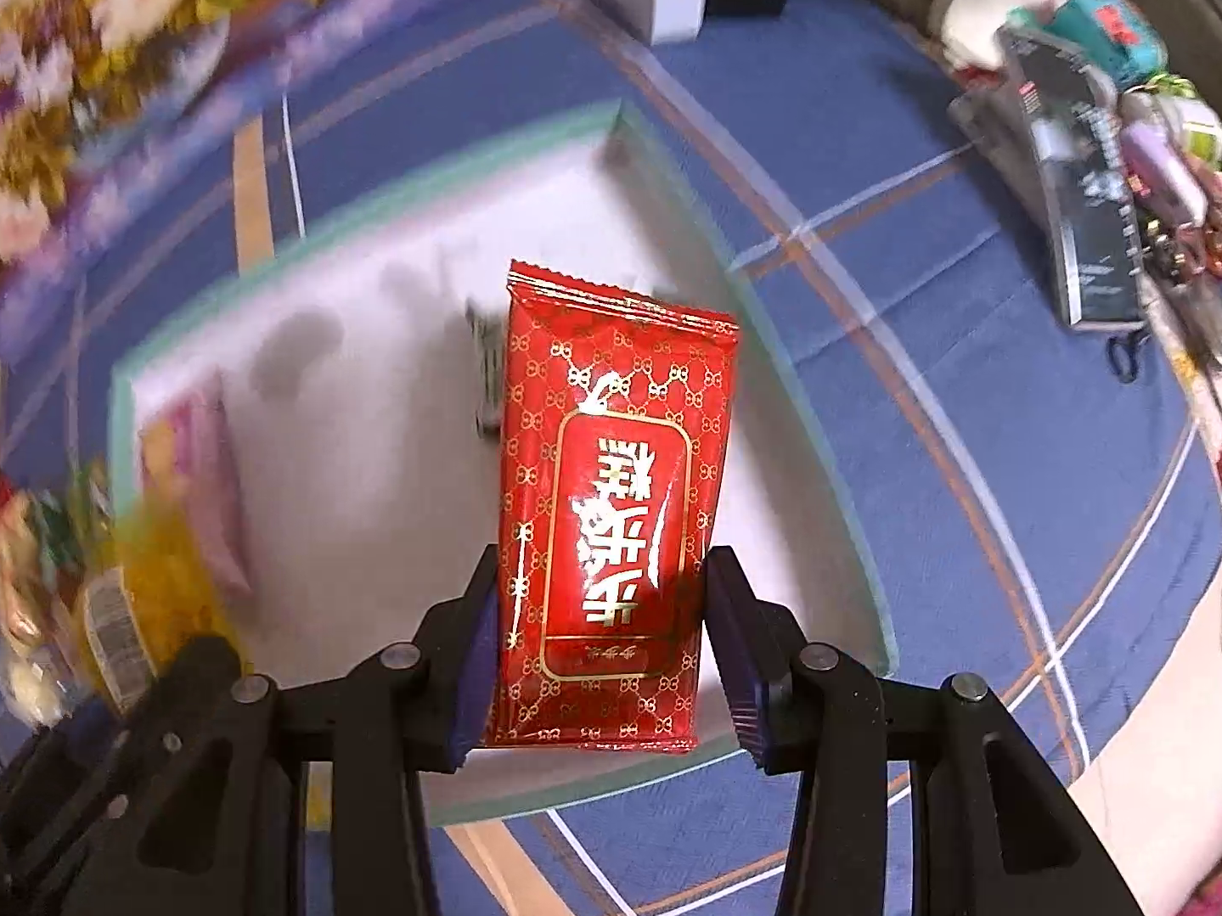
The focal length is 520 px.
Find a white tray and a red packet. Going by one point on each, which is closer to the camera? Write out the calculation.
White tray: at (369, 482), depth ≈ 18.9 cm
Red packet: at (619, 383), depth ≈ 11.1 cm
Compare the depths: 11.1 < 18.9
Answer: red packet
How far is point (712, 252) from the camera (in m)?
0.178
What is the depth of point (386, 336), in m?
0.204
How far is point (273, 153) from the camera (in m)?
0.250
